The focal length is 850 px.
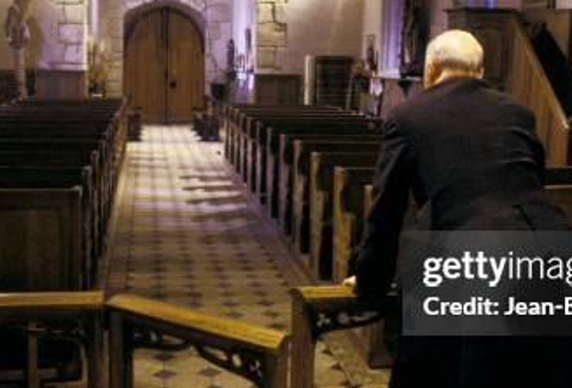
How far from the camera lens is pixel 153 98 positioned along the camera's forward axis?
2134cm

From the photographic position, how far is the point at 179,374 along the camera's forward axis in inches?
178

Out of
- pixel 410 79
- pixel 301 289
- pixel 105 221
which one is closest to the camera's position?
pixel 301 289

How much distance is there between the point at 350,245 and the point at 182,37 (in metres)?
16.8

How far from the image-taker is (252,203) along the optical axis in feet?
31.8

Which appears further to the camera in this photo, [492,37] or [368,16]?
[368,16]

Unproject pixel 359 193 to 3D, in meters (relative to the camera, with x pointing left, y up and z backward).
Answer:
(-0.49, 0.01, -5.58)

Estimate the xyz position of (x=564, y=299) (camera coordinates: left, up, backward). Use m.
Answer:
(-0.77, -0.29, -2.33)

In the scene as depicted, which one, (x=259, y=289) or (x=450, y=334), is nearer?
(x=450, y=334)

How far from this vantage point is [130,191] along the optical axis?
34.1 ft

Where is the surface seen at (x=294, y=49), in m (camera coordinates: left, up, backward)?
(-0.18, 2.95, -17.20)

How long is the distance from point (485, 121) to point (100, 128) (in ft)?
21.6

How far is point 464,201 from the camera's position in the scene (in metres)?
2.30

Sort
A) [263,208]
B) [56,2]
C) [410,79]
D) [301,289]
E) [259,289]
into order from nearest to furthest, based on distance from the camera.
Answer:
[301,289] < [259,289] < [263,208] < [410,79] < [56,2]

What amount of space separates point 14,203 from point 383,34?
12.5 meters

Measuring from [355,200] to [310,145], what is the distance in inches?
66.2

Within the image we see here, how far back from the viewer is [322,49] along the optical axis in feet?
57.1

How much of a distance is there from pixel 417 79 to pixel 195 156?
13.7 ft

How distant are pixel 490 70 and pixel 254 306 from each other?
153 inches

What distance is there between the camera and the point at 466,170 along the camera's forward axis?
7.53ft

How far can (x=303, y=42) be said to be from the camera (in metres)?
17.3

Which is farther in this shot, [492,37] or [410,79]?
[410,79]

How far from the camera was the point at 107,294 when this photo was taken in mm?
5941
